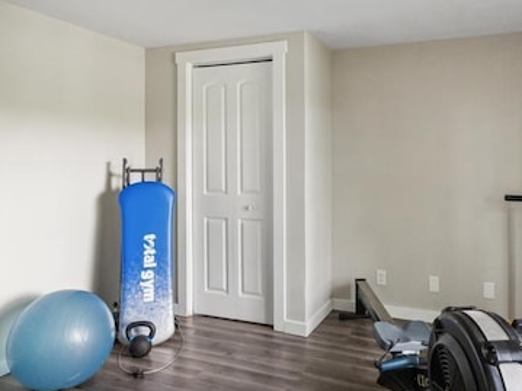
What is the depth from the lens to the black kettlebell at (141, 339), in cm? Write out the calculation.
Opposite edges: (140, 320), (140, 358)
Actual size across the view ≈ 25.4 cm
Size in the image = 358 - 320 = 38 px
Focal length ≈ 400 px
Distance from the camera = focal length * actual size / size in the image = 400 * 25.4 / 38 = 267.4 cm
